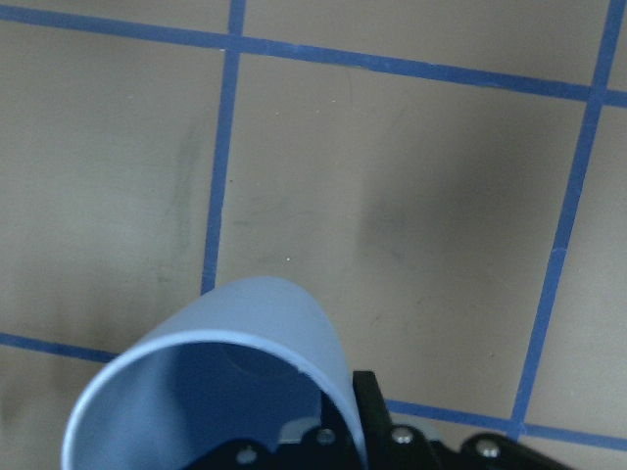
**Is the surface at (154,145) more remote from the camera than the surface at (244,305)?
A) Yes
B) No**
A

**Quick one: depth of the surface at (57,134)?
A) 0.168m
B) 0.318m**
B

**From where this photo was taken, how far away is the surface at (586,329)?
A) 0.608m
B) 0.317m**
B

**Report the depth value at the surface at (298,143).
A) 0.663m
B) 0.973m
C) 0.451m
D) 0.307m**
D

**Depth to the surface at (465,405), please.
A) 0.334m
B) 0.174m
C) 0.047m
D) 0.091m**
A

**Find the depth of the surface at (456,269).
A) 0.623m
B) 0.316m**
B

